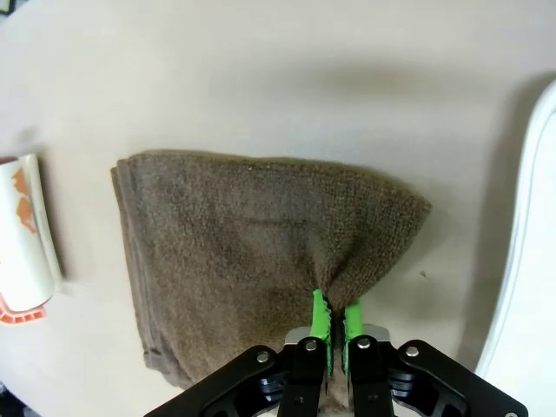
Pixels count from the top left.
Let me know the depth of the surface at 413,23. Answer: 11.2 cm.
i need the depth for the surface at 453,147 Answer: 12.2 cm.
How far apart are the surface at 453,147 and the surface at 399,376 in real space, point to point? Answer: 9.8 cm.
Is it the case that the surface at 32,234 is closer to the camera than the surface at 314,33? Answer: No.
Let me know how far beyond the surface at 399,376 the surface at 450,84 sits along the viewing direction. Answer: 3.1 cm.
